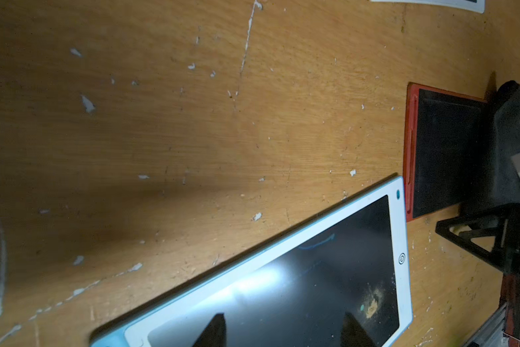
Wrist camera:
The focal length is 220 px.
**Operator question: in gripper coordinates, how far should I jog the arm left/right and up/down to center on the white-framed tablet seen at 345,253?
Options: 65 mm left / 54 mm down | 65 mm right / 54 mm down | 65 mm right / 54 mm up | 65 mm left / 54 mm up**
65 mm right / 54 mm down

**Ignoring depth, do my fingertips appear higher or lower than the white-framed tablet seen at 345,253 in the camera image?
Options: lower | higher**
lower

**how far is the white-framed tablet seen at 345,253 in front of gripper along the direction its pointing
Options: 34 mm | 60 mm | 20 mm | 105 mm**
105 mm

